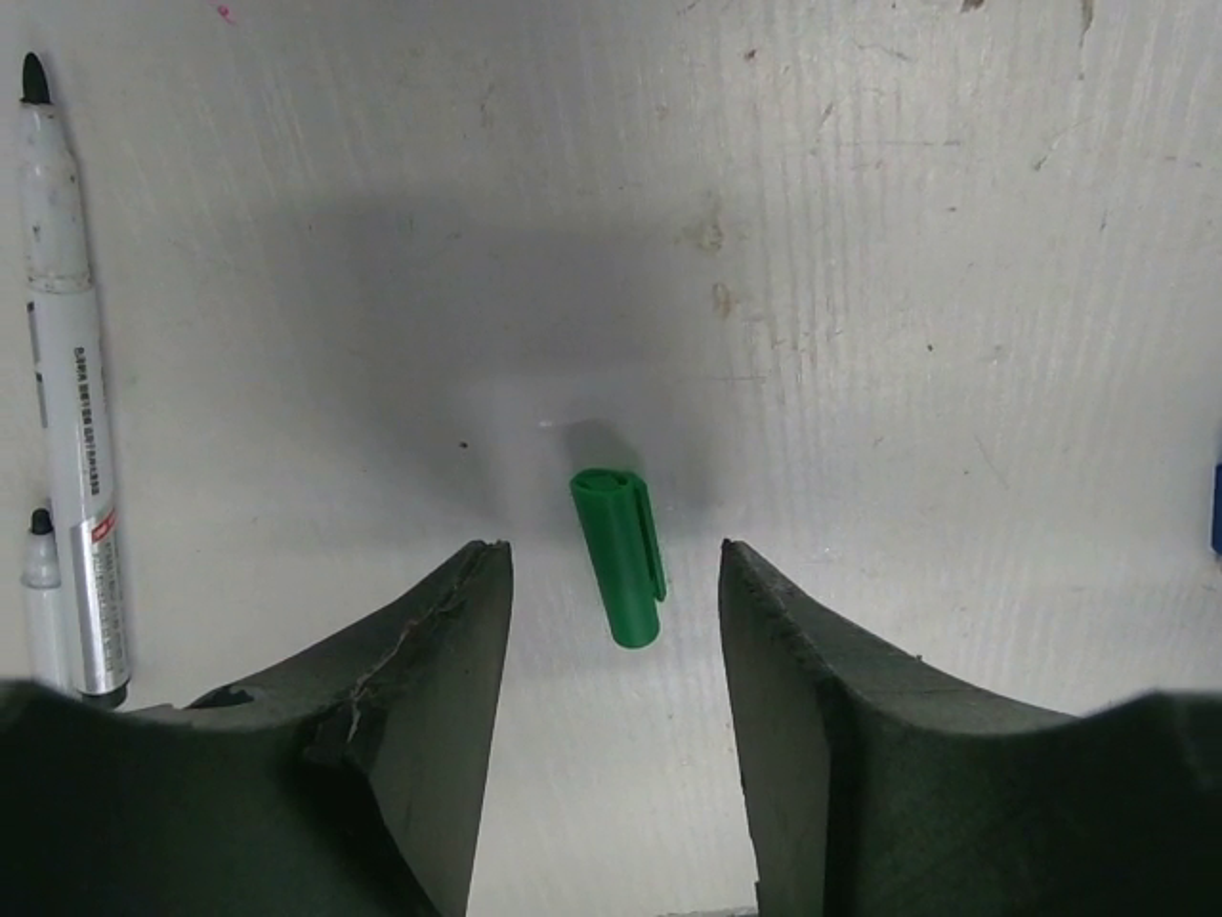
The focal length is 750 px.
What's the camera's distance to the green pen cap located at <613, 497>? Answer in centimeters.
14.5 centimeters
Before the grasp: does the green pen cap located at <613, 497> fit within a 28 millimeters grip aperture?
yes
